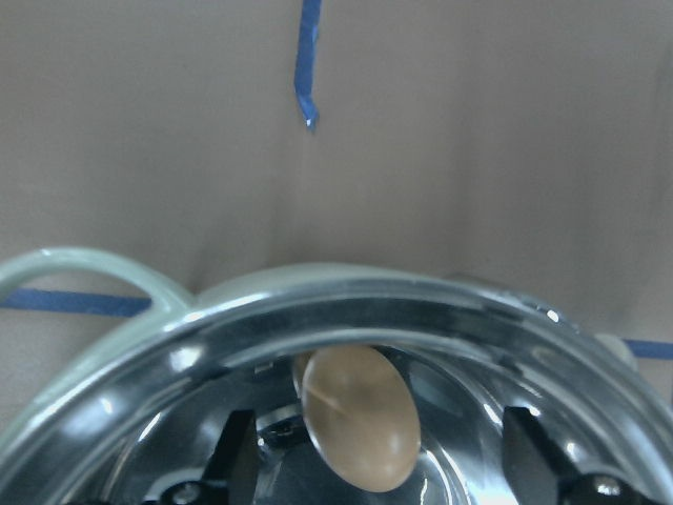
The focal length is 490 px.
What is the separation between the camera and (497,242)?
0.944ft

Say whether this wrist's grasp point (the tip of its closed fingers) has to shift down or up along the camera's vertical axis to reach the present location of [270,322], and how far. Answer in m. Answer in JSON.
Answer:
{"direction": "up", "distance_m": 0.037}

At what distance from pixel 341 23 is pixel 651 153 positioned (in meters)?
0.211

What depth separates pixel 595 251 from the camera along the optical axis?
0.978ft

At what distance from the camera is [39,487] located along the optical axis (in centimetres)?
13.0

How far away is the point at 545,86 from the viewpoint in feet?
0.982

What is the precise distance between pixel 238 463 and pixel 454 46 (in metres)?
0.261

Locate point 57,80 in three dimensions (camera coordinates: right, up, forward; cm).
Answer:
(-14.7, 8.9, 25.1)

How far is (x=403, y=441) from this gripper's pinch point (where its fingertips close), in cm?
4.0

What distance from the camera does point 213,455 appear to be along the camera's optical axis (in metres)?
0.125

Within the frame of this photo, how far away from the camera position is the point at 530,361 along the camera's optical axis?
0.525 ft

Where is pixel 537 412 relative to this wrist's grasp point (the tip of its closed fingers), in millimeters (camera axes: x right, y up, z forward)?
(60, -1, 18)

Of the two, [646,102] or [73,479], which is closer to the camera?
[73,479]

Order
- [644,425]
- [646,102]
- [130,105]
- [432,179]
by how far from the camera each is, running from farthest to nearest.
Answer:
[646,102] > [432,179] > [130,105] > [644,425]

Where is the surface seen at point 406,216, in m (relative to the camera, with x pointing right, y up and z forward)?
(0.037, 0.020, 0.279)

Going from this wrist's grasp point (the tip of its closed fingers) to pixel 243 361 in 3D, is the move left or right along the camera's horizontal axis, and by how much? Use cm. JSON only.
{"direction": "left", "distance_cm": 4.1}

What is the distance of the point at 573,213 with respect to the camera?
29.7 centimetres

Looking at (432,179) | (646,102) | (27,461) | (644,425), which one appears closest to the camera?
(27,461)

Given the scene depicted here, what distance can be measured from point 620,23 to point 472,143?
133 mm

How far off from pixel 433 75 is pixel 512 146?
0.064 metres

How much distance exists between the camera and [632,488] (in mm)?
104

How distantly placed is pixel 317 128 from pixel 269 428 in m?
0.160

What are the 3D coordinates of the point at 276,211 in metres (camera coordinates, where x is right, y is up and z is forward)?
(-0.036, 0.022, 0.266)

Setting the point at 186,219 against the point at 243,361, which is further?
the point at 186,219

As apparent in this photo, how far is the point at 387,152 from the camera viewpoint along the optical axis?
0.917 ft

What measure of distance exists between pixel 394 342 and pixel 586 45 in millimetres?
259
